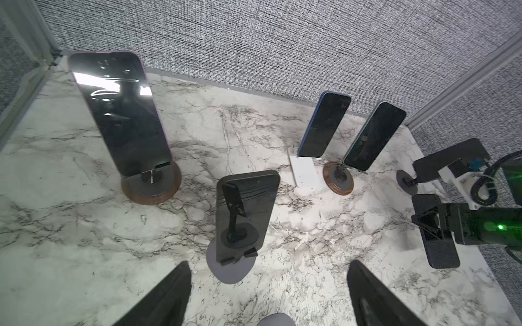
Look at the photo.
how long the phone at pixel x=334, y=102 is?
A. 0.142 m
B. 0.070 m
A.
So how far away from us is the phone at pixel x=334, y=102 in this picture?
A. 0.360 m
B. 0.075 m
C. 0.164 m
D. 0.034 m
A.
